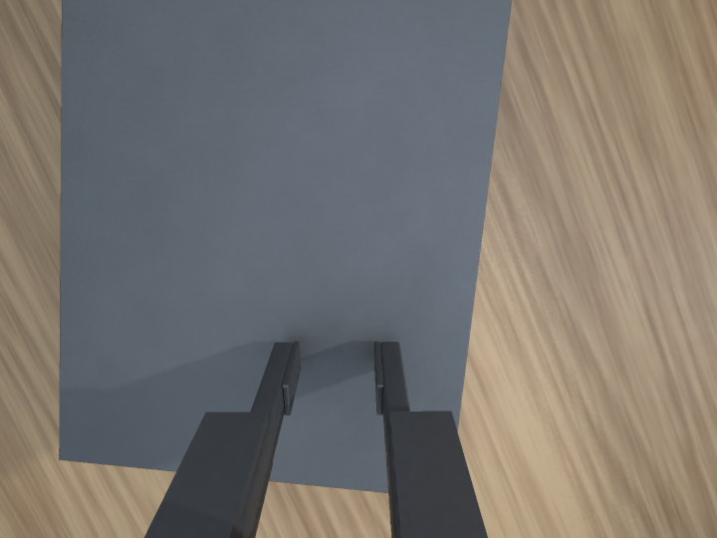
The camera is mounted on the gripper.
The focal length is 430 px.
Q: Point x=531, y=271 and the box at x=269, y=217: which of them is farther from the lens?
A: point x=531, y=271
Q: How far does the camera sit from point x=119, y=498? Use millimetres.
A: 233 mm
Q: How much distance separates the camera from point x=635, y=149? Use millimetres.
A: 205 mm
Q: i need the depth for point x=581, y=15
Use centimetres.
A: 19.8 cm
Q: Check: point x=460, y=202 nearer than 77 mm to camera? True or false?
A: false
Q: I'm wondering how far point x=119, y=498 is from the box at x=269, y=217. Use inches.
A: 7.2 in
